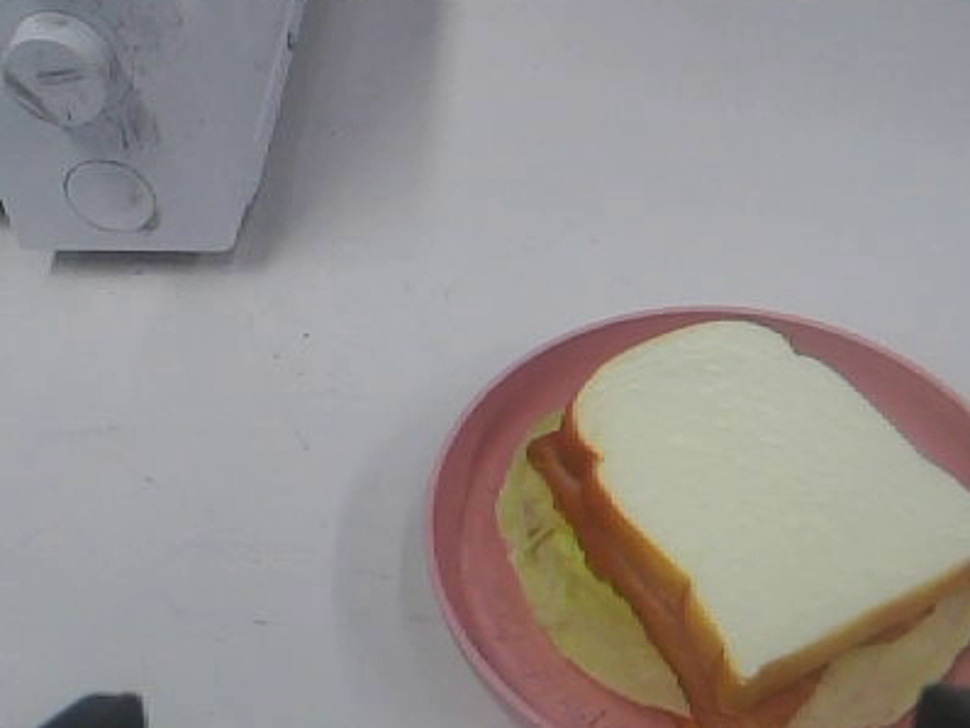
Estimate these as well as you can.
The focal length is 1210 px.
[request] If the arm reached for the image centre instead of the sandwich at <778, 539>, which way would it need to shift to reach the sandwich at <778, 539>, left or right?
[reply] right
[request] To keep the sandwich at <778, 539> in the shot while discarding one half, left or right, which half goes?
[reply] left
